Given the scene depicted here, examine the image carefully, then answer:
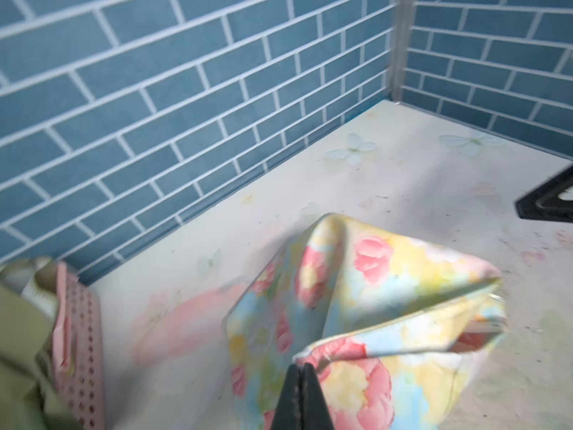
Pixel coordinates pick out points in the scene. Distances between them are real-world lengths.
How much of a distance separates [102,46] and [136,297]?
0.322 m

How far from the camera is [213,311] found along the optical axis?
0.344 metres

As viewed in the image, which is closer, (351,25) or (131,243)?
(131,243)

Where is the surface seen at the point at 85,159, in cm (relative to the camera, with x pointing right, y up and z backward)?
(-28.8, 7.3, -36.9)

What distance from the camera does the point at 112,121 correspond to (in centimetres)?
36.9

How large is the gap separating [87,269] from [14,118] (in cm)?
23.7

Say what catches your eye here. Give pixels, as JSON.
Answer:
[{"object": "floral skirt", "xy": [374, 297]}]

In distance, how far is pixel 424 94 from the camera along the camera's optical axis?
23.70 inches

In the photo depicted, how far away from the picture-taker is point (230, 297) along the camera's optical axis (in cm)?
35.4

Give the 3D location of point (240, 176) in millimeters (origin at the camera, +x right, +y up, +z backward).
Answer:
(-103, 76, -553)

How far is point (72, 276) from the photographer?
36.5 cm

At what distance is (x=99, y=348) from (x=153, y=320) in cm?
7.5

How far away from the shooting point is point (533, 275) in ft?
0.974

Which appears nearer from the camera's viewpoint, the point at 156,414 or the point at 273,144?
the point at 156,414

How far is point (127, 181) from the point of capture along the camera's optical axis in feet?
1.368

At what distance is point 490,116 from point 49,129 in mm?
774

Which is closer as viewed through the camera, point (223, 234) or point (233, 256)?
point (233, 256)

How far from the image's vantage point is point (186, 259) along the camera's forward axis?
16.33 inches
